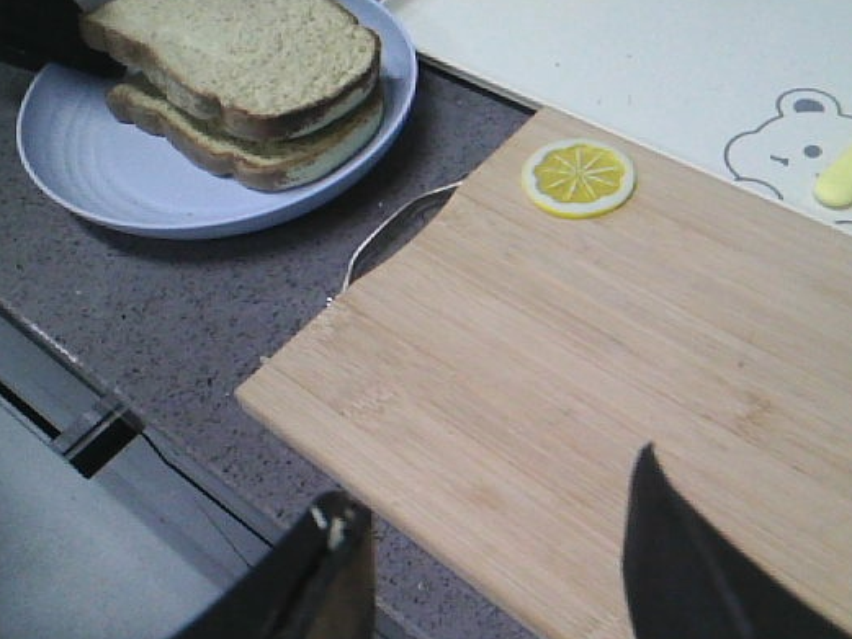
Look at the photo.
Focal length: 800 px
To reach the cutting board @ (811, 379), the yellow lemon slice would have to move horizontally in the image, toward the right.
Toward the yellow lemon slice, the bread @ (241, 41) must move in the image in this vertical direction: down.
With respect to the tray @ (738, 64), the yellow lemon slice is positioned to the left in the frame.
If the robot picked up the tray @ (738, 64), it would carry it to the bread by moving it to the left in the frame.
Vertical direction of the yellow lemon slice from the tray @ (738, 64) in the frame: down
